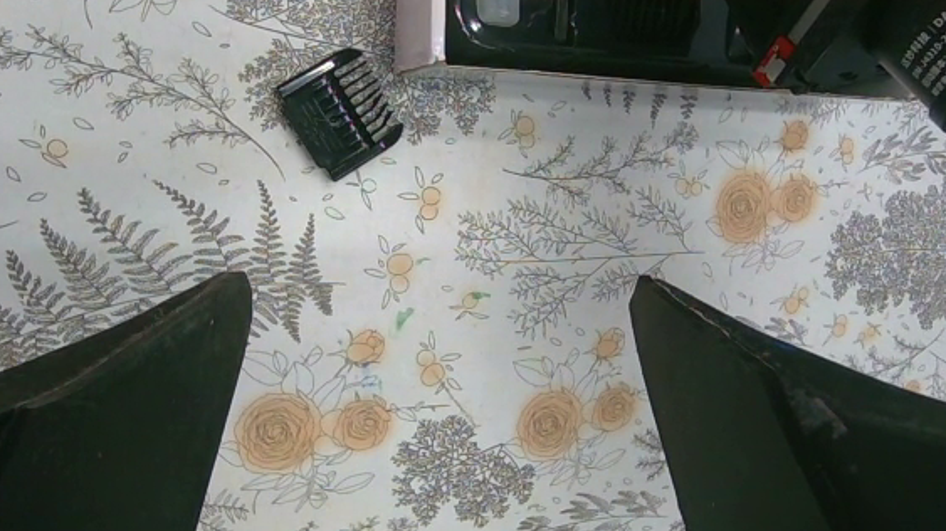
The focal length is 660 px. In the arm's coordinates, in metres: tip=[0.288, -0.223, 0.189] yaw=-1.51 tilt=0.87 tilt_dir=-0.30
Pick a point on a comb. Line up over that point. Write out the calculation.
Comb: pixel (335, 106)
Spot straight below the gripper: (306, 222)
Error right in the image ≈ 0.011 m
Error up in the image ≈ 0.052 m
Image right, in the arm's axes = (cos(yaw), sin(yaw)) = (cos(-1.51), sin(-1.51)) = (0.061, -0.998)
Image up, in the arm's axes = (-sin(yaw), cos(yaw)) = (0.998, 0.061)
Move = error right * image right + error up * image up = 0.011 * (0.061, -0.998) + 0.052 * (0.998, 0.061) = (0.053, -0.008) m
Goal = tip + move = (0.288, -0.223) + (0.053, -0.008) = (0.341, -0.231) m
Distance to move = sqrt(0.053^2 + (-0.008)^2) = 0.054 m
Lined up already (within 0.02 m)? 0.054 >= 0.02, so no
